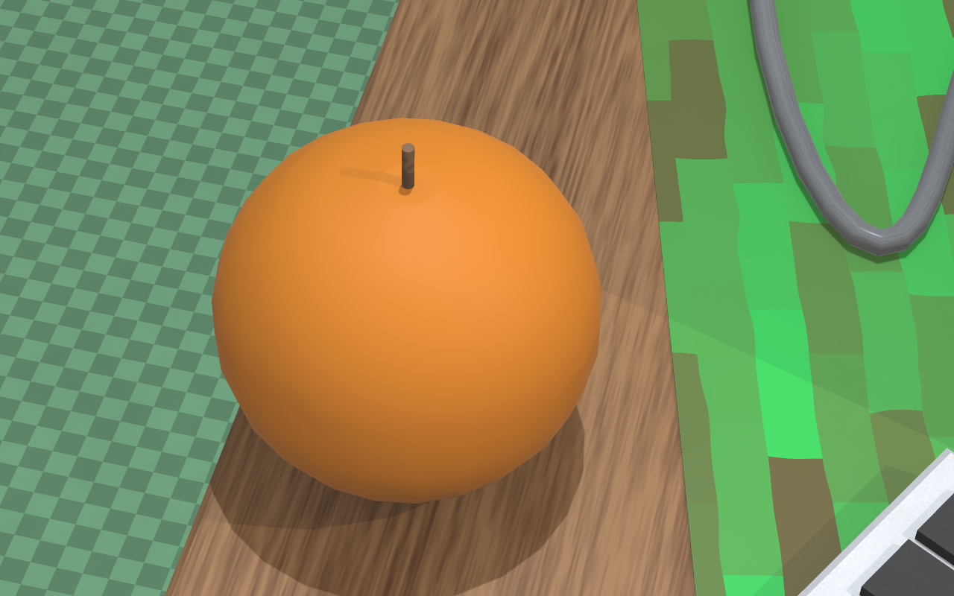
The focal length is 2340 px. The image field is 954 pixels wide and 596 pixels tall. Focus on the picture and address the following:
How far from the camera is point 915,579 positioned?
1.534ft

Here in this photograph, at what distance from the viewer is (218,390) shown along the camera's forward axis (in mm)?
1596

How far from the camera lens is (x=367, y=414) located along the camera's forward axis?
1.482 ft

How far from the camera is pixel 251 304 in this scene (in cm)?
46.0

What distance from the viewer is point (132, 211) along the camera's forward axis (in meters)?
1.71

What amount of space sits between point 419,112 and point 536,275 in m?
0.13

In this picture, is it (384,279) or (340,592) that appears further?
(340,592)

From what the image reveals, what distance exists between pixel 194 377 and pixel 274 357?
45.58 inches

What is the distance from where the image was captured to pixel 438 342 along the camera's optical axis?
1.468 feet

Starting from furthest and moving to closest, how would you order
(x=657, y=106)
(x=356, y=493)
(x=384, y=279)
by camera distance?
(x=657, y=106) → (x=356, y=493) → (x=384, y=279)

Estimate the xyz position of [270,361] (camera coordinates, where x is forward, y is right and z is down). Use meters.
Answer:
(0.457, -0.040, 0.012)

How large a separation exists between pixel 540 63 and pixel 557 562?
0.15 meters

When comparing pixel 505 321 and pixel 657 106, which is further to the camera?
pixel 657 106

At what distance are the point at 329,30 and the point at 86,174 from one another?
237 mm

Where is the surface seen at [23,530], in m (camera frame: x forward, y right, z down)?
(1.514, -0.294, 0.151)

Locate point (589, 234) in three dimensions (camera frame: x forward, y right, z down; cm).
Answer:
(55.2, 2.7, -1.5)

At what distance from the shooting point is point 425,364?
44.7cm

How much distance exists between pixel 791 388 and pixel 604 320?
4.5 centimetres

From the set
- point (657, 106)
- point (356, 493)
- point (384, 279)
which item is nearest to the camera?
point (384, 279)

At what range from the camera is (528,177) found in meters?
0.47

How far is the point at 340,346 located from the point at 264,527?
0.06 meters

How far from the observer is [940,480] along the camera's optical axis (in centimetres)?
48.8
